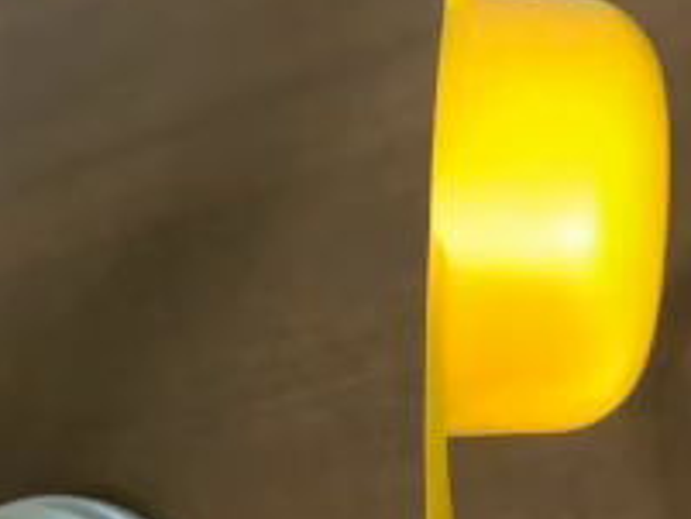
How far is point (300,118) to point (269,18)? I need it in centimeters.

About 5.1 cm apart.

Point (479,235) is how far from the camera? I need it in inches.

Roughly 4.3 in from the viewpoint.

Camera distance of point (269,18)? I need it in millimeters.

Close to 488 mm.

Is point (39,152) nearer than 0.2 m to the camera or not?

no

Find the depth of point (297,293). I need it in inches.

Roughly 17.4 in from the viewpoint.

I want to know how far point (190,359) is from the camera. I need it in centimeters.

Close to 45.4 cm.

